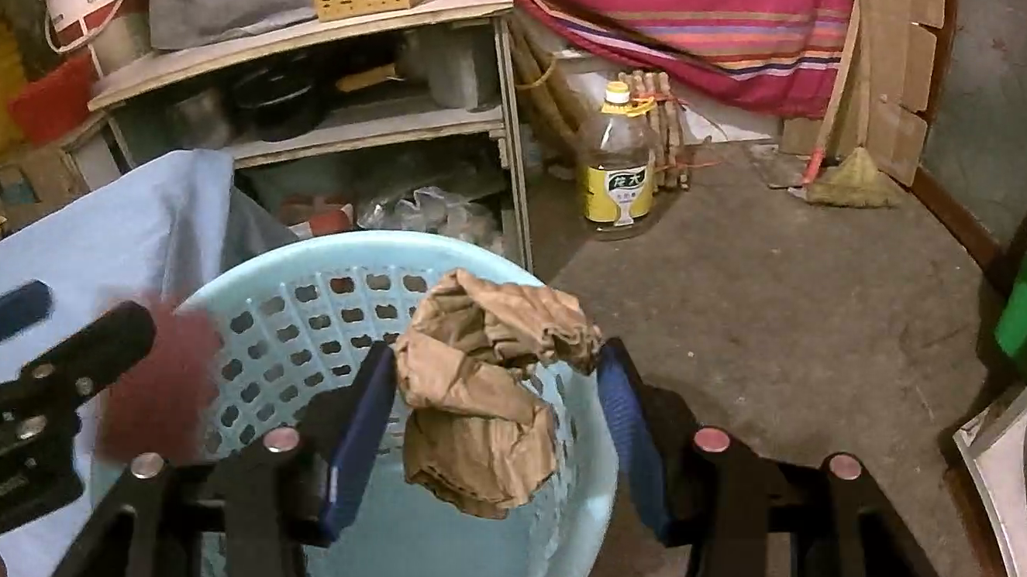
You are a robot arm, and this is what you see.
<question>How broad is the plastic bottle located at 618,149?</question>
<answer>6.4 inches.</answer>
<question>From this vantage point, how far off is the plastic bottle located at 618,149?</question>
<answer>37.2 inches.</answer>
